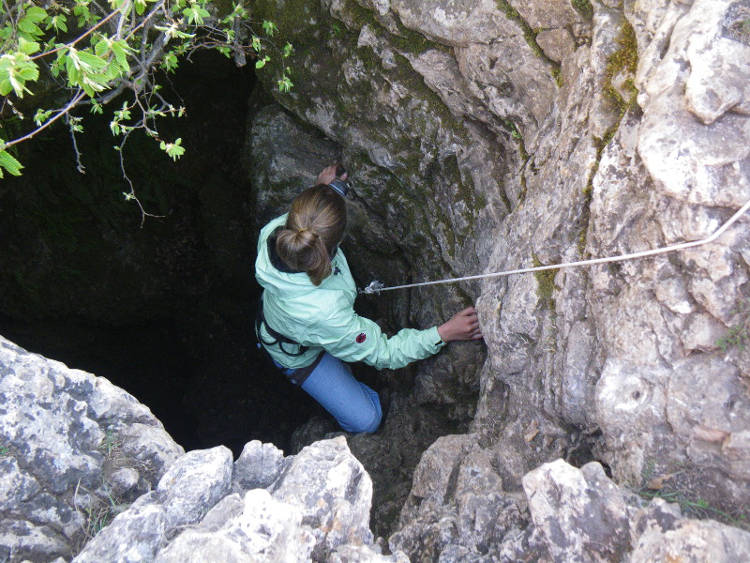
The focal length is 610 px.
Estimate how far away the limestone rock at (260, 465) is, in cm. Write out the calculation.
Endpoints: (234, 463), (287, 463)
True size ≈ 14.8 cm
Apparent size = 287 − 234 = 53 px
Distance from the camera = focal length × true size / apparent size = 610 × 14.8 / 53 = 170.3 cm
